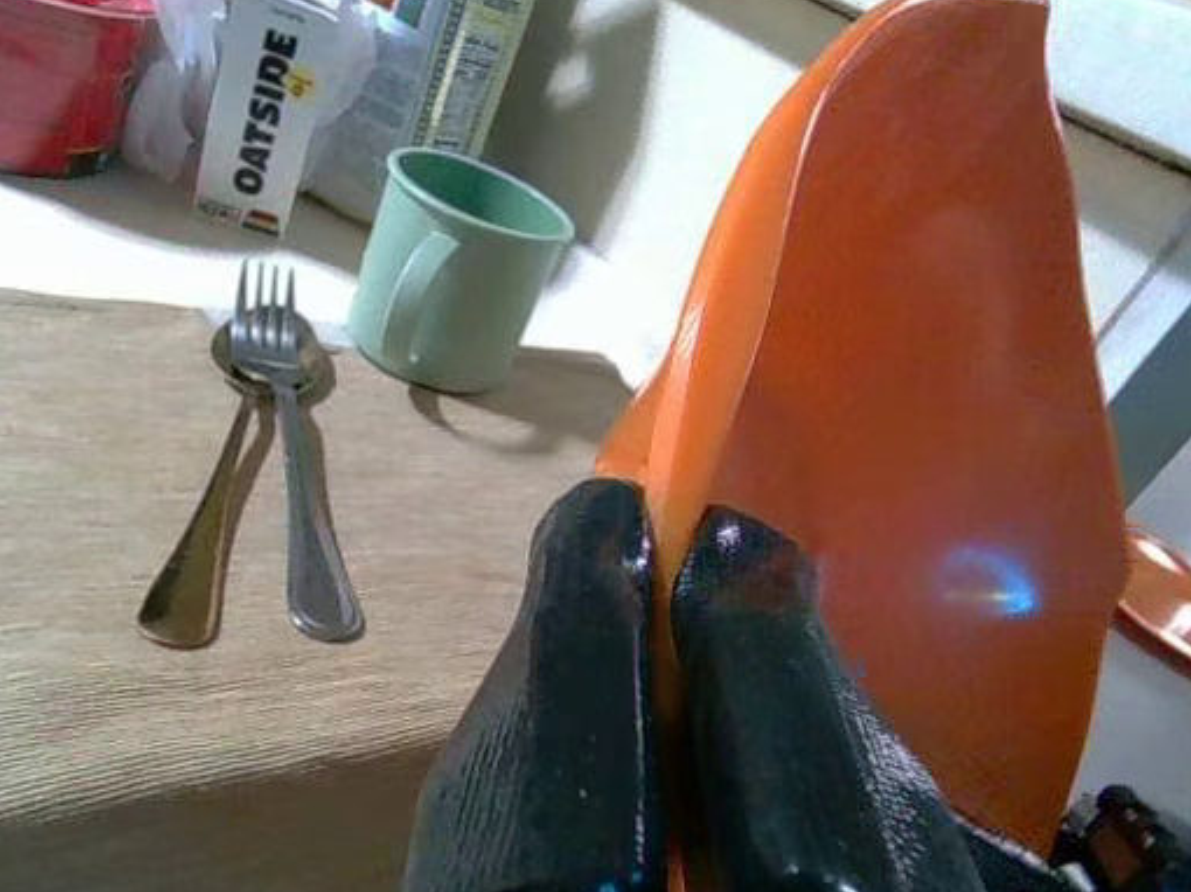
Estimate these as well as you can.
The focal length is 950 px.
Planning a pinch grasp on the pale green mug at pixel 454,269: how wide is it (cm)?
I'd put it at 7.5cm.
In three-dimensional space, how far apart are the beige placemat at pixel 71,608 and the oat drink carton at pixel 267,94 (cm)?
Estimated: 28.6cm.
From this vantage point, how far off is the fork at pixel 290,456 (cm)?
33.2cm.
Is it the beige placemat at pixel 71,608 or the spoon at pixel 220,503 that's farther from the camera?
The spoon is the farther one.
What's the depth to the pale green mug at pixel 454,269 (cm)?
I'd estimate 38.0cm.
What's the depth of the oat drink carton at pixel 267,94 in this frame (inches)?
The camera is 17.1in from the oat drink carton at pixel 267,94.
